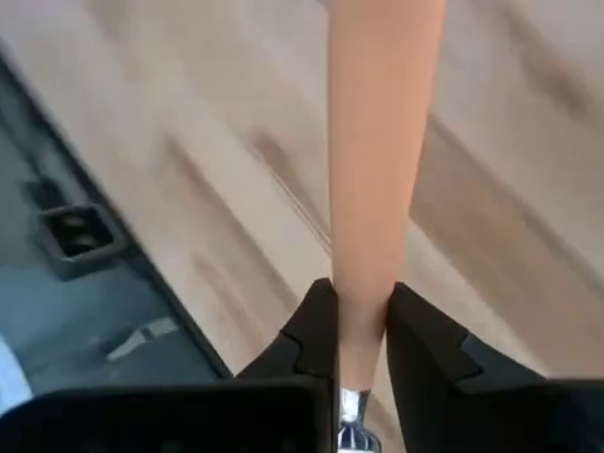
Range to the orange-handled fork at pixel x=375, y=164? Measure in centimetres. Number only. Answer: 7.2
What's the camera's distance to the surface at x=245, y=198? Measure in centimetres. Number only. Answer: 25.0
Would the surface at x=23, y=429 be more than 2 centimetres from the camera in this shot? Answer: yes
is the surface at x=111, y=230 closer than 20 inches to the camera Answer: yes
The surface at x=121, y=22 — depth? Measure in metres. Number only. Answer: 0.280
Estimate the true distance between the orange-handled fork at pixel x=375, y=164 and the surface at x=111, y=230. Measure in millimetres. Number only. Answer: 302
